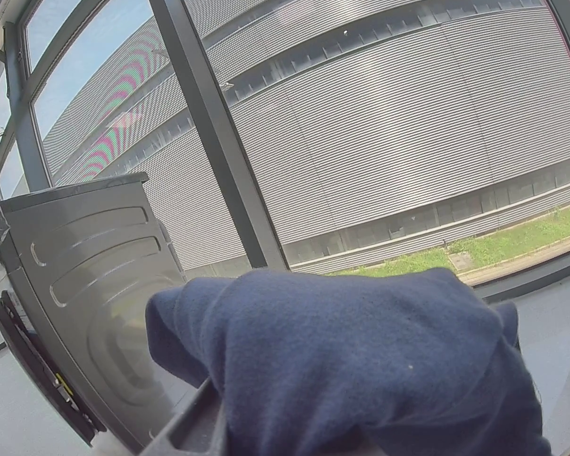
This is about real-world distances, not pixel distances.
Measured point to point, pixel [34, 185] and pixel [228, 123] are 156.3 cm apart.
Pixel [355, 136] has a depth from the camera of 81.4 cm.
As the crow flies, pixel [131, 53] to pixel [219, 83] is 52.4 cm.
Straight-line distance, pixel [355, 136] to pixel [80, 420]: 109.9 cm.
From the lens, pixel [228, 123] is about 85.6 cm away.
